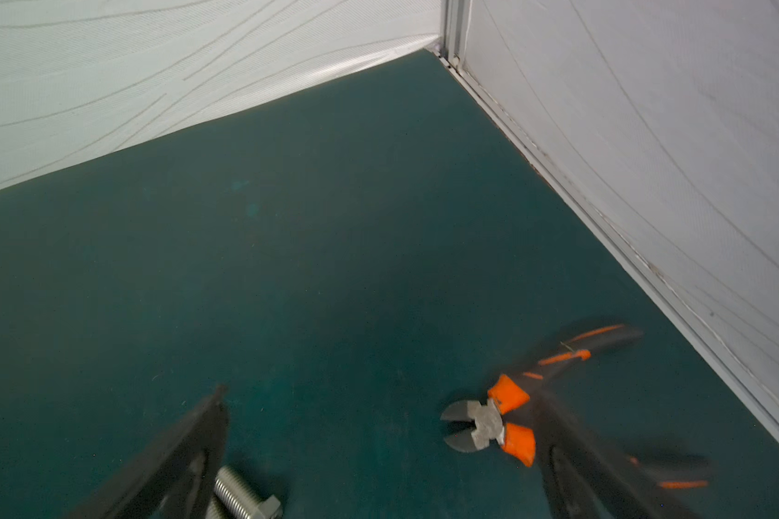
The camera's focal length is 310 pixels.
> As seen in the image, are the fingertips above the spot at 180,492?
yes
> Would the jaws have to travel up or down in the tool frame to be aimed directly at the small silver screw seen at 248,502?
down
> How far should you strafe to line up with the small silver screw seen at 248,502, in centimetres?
left by 8.3
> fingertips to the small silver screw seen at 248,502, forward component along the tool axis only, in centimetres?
4.7
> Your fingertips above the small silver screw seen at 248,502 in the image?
yes
